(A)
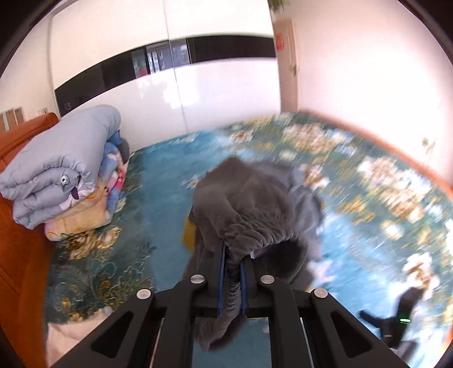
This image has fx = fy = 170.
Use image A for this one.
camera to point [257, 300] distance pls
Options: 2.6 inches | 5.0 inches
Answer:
2.6 inches
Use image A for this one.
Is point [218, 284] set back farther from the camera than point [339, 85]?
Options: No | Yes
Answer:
No
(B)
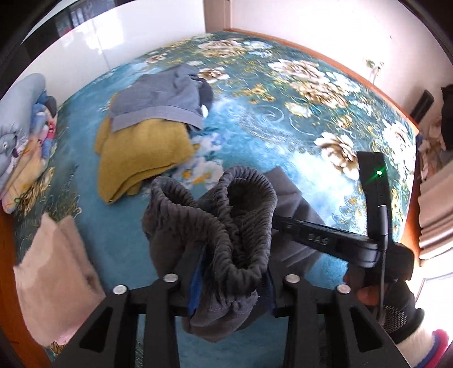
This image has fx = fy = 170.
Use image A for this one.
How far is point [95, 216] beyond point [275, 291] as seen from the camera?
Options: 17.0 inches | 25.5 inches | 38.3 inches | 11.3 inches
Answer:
17.0 inches
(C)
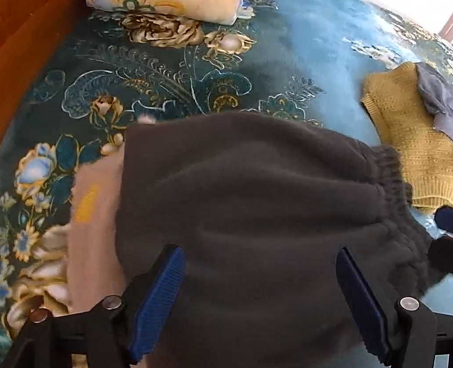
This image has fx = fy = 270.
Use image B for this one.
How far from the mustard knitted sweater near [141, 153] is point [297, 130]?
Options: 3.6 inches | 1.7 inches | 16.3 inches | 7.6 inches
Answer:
16.3 inches
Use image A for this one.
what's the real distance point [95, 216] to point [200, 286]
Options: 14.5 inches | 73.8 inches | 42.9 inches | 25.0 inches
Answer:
25.0 inches
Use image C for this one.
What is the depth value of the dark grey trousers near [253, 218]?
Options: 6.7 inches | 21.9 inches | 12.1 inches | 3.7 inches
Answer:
6.7 inches
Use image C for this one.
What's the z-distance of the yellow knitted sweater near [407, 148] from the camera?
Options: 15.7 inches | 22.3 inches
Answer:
15.7 inches
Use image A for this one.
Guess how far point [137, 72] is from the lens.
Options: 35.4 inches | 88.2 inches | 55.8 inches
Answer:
35.4 inches
